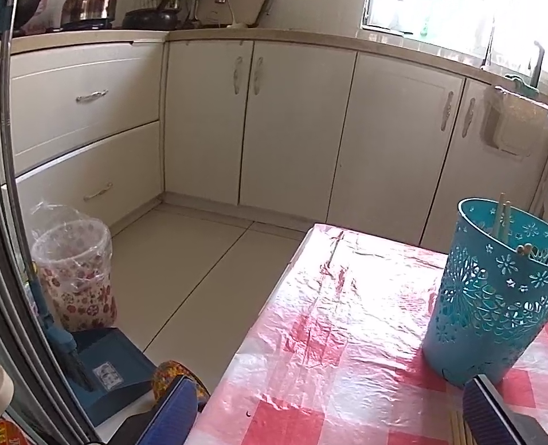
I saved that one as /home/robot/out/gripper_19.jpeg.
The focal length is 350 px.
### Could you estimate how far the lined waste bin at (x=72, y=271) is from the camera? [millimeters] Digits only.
734

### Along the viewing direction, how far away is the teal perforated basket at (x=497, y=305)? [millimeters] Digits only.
231

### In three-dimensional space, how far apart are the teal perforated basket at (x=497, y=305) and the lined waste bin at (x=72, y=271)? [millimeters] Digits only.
827

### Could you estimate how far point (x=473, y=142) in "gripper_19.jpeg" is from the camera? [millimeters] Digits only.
1038

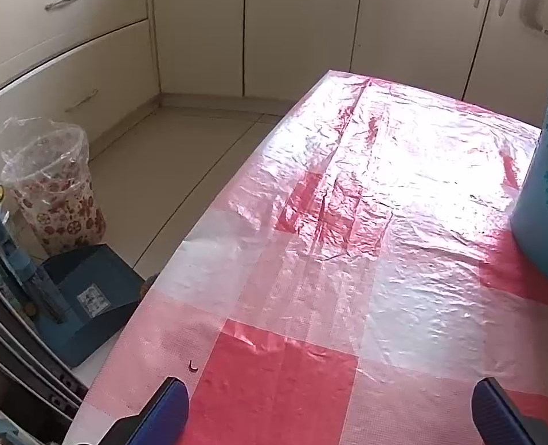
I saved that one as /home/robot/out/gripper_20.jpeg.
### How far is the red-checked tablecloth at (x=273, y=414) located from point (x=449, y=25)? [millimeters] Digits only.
1096

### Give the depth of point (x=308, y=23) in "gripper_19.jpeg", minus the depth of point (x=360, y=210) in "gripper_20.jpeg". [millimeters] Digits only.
1343

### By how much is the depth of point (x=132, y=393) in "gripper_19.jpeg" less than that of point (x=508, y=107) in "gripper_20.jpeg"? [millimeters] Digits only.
222

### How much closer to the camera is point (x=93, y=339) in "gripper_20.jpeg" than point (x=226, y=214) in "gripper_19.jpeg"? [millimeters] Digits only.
921

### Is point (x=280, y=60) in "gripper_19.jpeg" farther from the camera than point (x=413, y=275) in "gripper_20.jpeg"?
yes

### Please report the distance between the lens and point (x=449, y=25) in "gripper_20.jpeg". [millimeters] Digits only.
829

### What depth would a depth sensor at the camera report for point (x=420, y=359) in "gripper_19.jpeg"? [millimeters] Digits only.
311

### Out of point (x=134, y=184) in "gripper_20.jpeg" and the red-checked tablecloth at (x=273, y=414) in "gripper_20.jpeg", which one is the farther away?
point (x=134, y=184) in "gripper_20.jpeg"

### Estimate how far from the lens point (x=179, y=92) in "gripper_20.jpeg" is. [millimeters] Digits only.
1299

